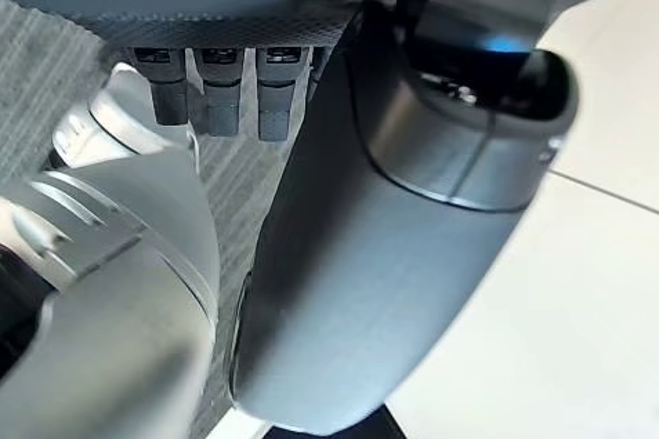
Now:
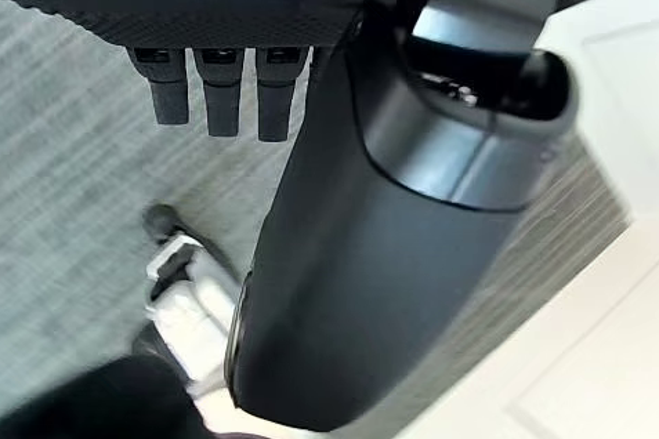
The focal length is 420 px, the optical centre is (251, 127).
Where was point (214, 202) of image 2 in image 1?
hidden
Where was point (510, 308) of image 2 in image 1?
hidden
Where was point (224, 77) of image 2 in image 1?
on the gripper
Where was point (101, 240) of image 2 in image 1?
[68, 95]
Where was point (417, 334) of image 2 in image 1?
on the gripper
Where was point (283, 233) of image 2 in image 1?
on the gripper
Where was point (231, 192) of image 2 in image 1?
hidden
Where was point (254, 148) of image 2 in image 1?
out of view
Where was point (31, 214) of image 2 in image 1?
out of view
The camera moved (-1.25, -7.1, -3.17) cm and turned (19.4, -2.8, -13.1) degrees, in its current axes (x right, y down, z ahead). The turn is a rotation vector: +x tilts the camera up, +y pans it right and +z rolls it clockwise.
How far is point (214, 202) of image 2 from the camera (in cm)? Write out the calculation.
Same point in image 1: hidden, so can't triangulate
Estimated depth ≈ 68.4 cm
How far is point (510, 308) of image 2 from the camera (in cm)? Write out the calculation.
Same point in image 1: hidden, so can't triangulate
Estimated depth ≈ 81.2 cm
